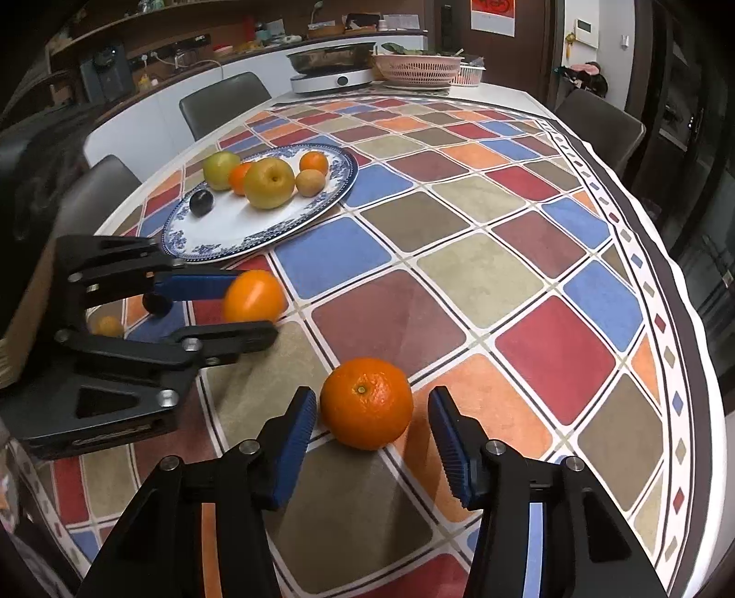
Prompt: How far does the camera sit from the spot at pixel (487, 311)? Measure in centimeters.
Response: 16.1 centimeters.

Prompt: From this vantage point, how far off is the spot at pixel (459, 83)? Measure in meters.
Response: 0.628 meters.

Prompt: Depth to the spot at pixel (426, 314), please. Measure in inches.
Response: 6.4 inches.

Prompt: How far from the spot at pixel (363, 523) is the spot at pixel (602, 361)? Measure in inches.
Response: 6.5 inches.

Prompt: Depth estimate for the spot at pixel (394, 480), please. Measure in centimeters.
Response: 11.3 centimeters.

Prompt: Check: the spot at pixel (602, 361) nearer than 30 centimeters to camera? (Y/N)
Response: Y.

